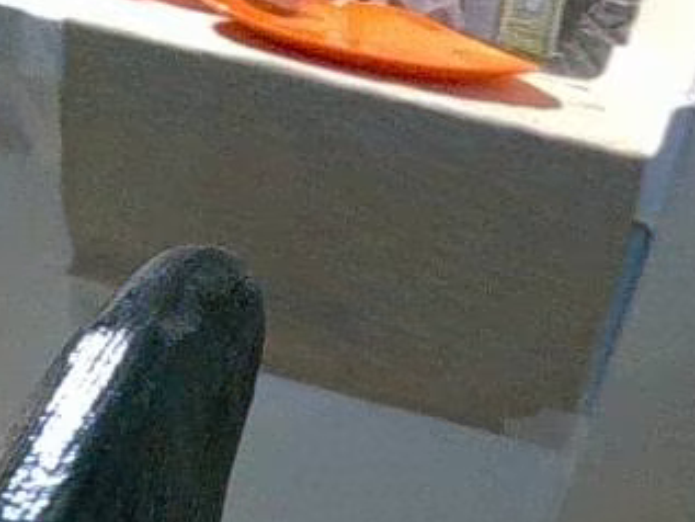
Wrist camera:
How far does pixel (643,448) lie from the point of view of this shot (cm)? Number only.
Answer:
52.2
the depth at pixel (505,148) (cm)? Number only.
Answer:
47.1
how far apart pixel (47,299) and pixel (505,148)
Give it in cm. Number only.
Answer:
30.4
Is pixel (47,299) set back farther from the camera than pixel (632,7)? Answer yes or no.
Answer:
no
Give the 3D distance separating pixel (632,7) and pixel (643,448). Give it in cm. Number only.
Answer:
39.5
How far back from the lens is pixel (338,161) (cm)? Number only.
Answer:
49.4
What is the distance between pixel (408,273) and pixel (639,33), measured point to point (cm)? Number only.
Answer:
31.0
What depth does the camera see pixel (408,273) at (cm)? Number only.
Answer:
51.0
